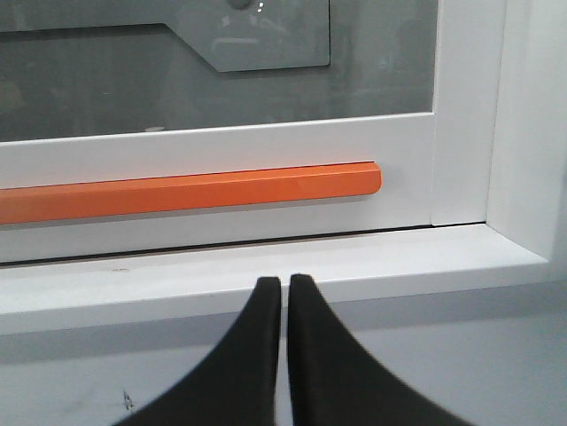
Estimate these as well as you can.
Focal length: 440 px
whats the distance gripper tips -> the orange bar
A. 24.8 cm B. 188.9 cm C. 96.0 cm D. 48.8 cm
A

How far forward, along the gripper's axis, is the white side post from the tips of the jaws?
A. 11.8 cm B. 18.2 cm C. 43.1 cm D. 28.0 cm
D

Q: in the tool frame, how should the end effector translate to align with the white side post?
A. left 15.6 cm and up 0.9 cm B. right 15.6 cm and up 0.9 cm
B

